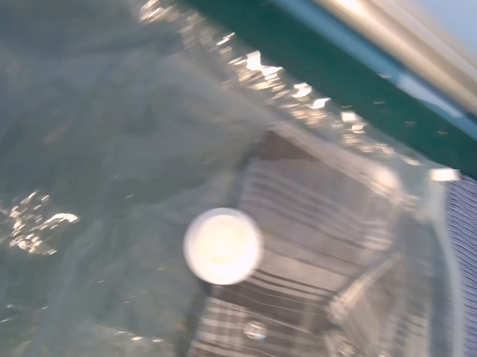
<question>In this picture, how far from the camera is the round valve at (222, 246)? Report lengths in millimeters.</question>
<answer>220</answer>
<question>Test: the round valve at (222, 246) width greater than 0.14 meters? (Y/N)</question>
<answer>N</answer>
